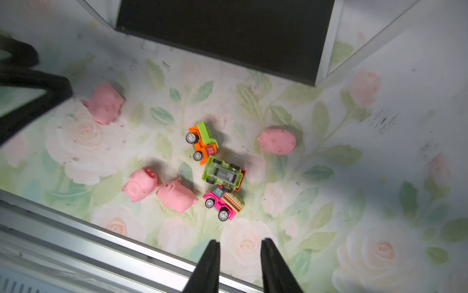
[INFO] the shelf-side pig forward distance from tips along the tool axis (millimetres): 132
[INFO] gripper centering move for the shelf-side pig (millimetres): right by 52 and up by 5
